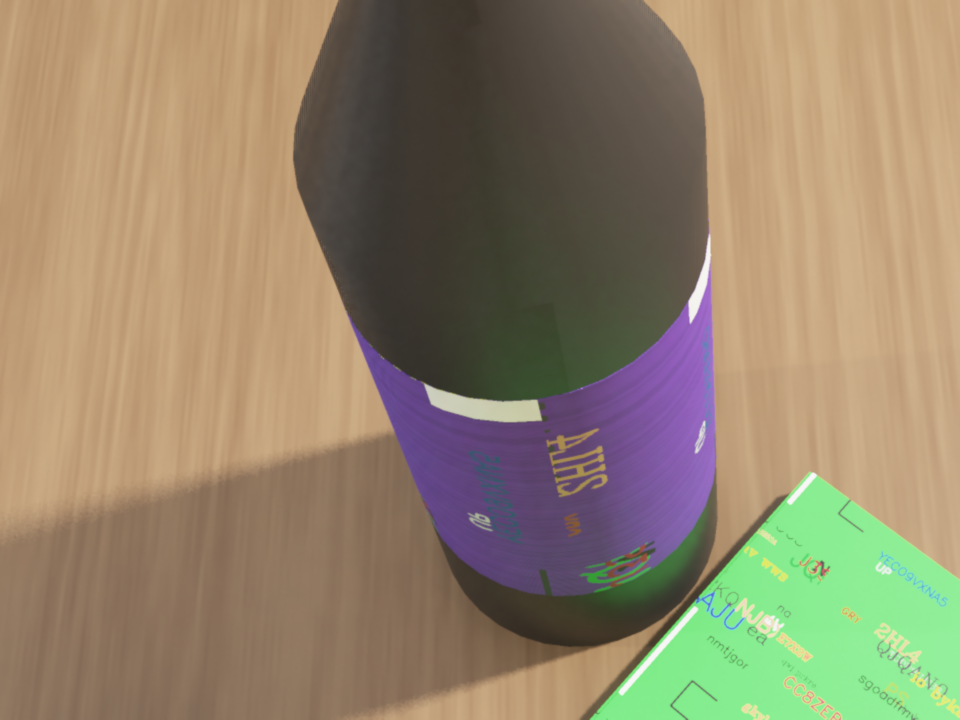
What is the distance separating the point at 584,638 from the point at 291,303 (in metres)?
0.138

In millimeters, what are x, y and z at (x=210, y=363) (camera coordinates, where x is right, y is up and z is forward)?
(-79, -1, 531)

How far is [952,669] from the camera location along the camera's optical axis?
1.477ft

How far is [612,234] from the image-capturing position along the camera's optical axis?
309 millimetres

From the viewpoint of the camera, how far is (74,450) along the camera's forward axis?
0.524 metres

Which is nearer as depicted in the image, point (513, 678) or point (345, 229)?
point (345, 229)

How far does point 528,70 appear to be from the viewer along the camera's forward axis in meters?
0.285

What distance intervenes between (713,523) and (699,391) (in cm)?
9.2

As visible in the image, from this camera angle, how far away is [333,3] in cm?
58.6

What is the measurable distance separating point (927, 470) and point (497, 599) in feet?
0.404

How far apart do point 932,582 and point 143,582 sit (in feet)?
0.698

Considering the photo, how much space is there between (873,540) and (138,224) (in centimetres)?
24.2

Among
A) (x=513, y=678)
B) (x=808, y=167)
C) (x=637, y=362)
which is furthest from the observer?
(x=808, y=167)

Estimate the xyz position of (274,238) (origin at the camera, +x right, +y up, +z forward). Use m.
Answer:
(-0.062, 0.037, 0.548)

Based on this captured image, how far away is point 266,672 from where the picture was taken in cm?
48.5

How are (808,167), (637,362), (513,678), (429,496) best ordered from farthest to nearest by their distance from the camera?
(808,167) > (513,678) > (429,496) > (637,362)

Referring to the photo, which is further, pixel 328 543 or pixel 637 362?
pixel 328 543

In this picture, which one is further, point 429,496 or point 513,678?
point 513,678

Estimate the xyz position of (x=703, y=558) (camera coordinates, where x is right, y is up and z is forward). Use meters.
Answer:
(0.059, -0.052, 0.475)

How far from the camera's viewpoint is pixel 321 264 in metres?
0.542

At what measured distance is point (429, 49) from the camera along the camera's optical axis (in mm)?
282

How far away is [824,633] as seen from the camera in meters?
0.459

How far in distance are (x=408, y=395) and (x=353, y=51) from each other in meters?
0.089
